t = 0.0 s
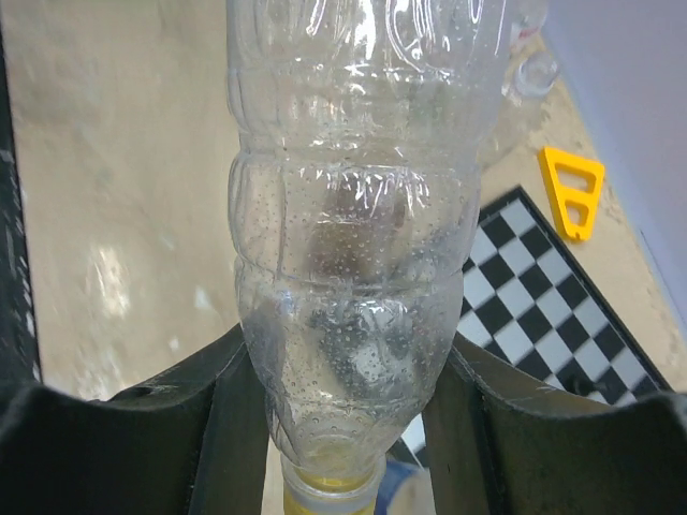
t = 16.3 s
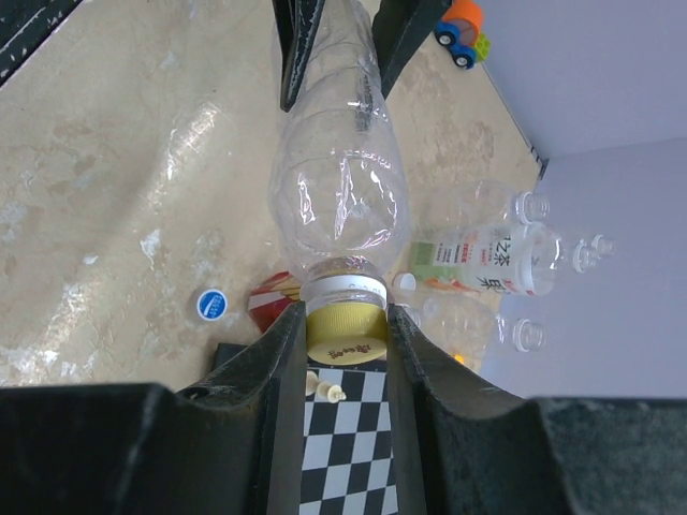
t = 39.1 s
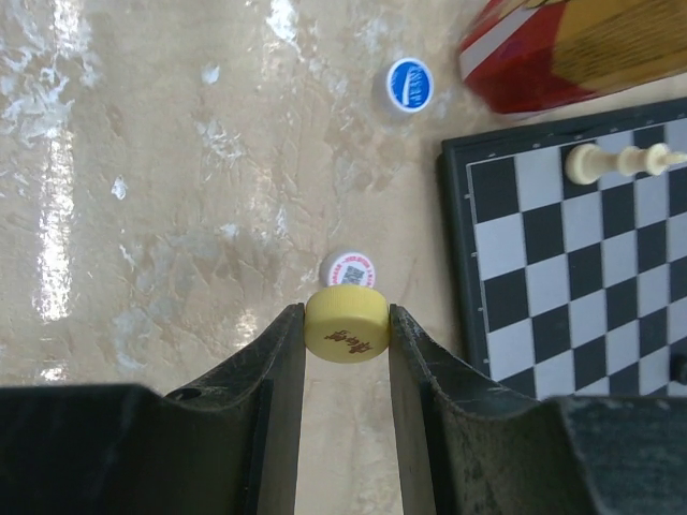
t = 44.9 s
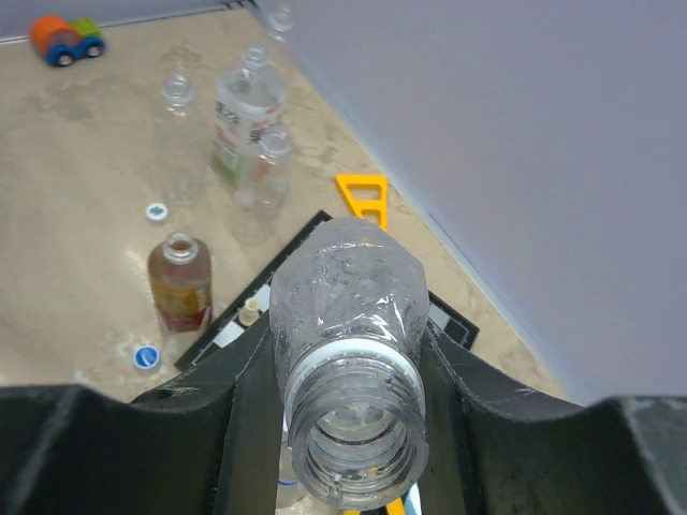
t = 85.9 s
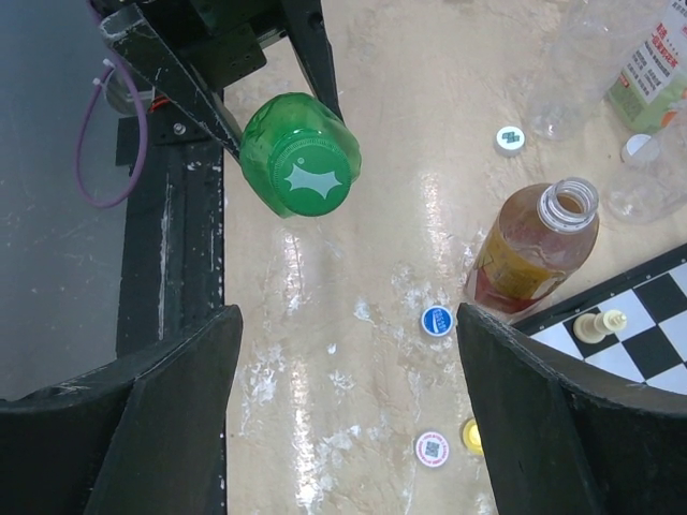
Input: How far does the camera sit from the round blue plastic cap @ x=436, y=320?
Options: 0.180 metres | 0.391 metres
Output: 0.391 metres
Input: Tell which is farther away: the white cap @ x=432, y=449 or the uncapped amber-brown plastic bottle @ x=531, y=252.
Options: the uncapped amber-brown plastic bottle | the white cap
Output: the white cap
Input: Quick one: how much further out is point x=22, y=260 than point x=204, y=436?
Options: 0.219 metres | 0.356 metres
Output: 0.356 metres
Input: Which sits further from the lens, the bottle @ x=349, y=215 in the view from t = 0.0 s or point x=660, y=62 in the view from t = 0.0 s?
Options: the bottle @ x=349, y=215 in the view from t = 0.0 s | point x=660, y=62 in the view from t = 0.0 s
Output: point x=660, y=62 in the view from t = 0.0 s
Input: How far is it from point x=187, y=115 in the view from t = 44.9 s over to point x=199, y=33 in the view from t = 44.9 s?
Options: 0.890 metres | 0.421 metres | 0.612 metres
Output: 0.421 metres
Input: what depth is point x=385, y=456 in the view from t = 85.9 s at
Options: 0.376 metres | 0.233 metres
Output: 0.376 metres
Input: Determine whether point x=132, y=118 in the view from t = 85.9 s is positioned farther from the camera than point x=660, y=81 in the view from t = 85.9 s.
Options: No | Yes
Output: Yes
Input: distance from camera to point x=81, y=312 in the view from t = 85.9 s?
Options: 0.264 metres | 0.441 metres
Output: 0.441 metres
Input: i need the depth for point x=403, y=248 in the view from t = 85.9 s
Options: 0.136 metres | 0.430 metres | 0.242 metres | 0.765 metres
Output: 0.430 metres
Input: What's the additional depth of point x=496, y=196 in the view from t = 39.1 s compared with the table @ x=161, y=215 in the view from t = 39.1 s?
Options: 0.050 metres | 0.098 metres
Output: 0.050 metres
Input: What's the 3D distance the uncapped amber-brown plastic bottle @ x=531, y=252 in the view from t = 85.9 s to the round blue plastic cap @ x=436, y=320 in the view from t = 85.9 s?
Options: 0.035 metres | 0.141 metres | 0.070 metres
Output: 0.141 metres
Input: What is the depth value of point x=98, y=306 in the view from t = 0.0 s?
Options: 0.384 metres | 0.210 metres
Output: 0.384 metres
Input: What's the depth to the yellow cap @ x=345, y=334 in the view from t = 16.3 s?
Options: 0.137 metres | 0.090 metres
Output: 0.137 metres
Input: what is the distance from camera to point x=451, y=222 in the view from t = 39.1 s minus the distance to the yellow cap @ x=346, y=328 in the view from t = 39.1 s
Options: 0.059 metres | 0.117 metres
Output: 0.117 metres
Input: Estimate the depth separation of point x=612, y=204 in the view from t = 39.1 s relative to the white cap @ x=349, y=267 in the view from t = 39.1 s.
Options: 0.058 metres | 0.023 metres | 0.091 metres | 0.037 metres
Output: 0.058 metres
